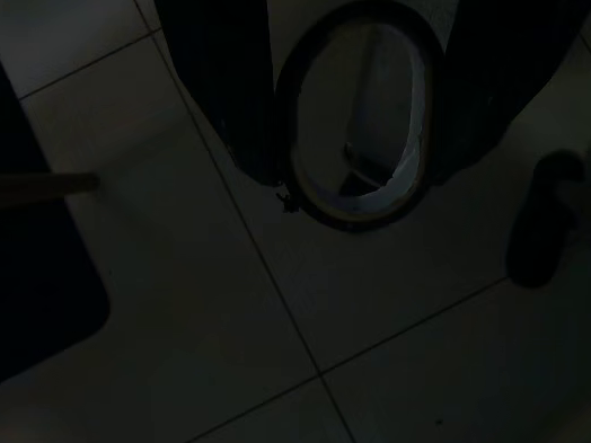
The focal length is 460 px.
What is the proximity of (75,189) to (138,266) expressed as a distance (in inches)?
5.60

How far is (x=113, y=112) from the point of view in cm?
71.4

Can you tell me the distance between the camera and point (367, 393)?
0.679 meters

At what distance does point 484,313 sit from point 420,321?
95 mm

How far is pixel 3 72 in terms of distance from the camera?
0.720 meters

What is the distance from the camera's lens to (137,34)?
0.706 metres

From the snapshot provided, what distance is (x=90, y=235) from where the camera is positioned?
2.338ft

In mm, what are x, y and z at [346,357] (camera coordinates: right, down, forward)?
(77, 204, 681)

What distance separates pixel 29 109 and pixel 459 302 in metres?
0.718

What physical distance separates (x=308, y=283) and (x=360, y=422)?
0.726 ft

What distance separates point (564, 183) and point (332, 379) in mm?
444

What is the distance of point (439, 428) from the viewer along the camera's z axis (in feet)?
2.210

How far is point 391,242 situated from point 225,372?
0.316m

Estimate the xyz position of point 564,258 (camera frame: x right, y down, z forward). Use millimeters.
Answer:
(396, 55, 653)

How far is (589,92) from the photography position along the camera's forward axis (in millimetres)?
666

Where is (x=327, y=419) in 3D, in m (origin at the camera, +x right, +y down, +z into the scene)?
(0.049, 0.297, 0.683)

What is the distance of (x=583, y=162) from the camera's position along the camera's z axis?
65.7cm

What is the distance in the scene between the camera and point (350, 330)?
2.233 feet
